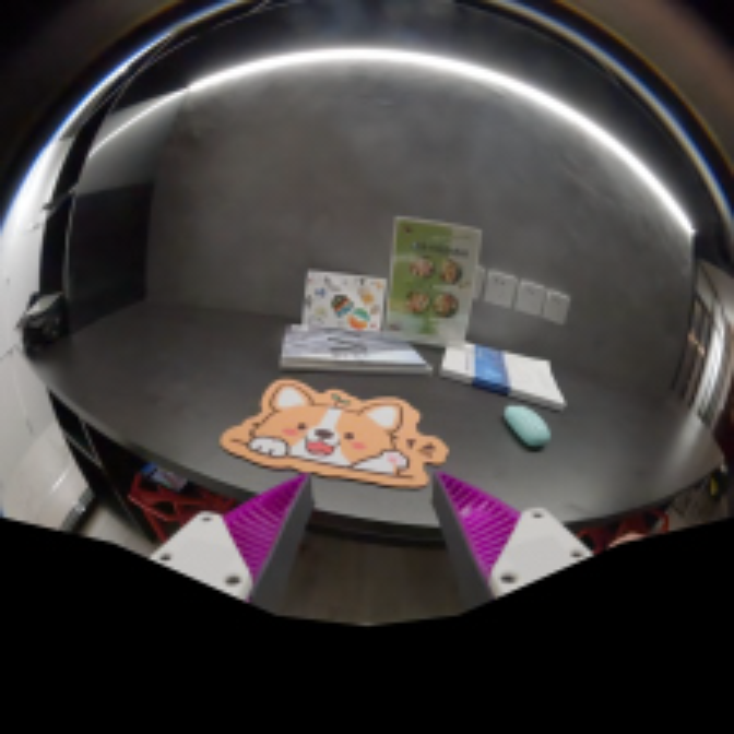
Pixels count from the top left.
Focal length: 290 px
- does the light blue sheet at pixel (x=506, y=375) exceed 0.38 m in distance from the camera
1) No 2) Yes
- 2
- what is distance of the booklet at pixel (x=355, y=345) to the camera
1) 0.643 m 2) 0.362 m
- 1
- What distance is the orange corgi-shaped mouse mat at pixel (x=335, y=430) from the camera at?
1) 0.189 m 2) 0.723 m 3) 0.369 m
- 3
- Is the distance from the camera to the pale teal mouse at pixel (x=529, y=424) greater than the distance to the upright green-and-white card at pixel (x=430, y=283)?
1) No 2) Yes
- 1
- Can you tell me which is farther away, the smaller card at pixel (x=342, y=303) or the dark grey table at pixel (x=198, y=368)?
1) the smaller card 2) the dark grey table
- 1
